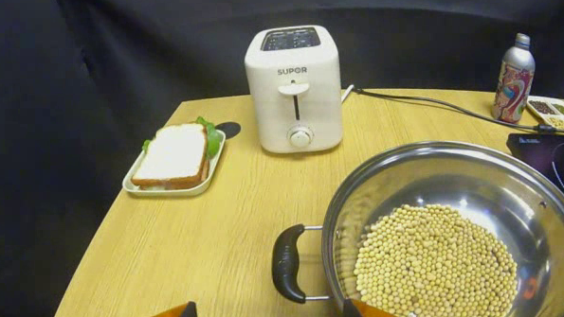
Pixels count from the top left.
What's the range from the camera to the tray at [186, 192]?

36.0cm.

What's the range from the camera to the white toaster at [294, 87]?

34.8cm.

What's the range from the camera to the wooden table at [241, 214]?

33.7cm.

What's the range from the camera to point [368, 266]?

25.1cm.

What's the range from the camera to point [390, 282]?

23.7cm.

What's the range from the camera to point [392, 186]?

28.8cm.

